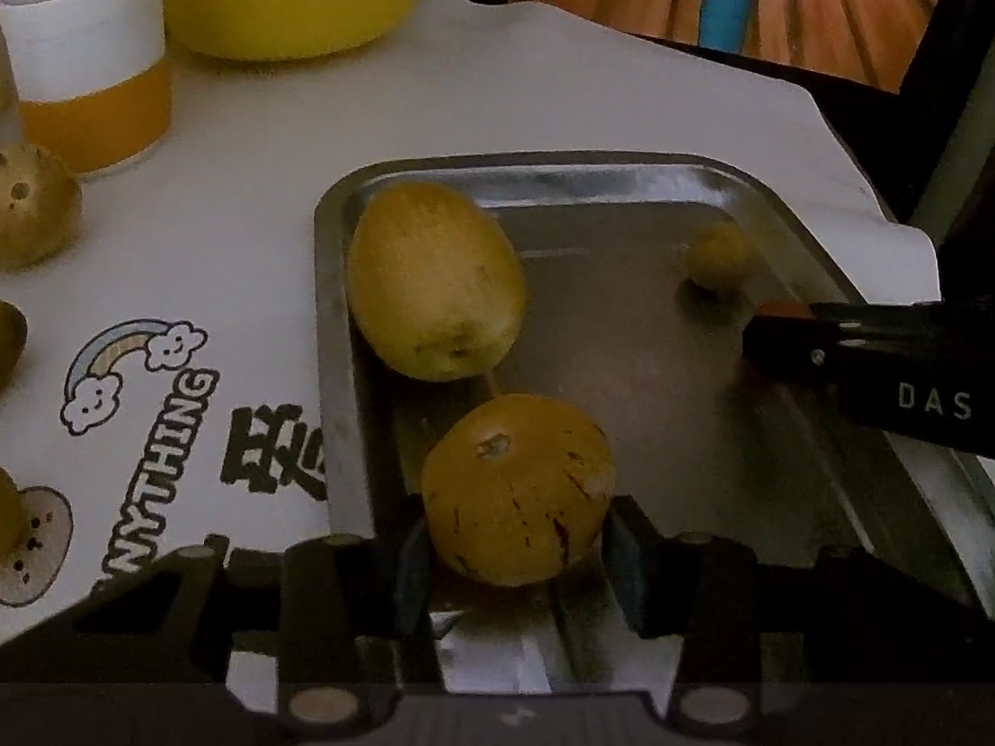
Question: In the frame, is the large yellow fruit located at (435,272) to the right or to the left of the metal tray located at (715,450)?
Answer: Left.

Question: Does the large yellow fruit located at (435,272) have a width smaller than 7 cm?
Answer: Yes.

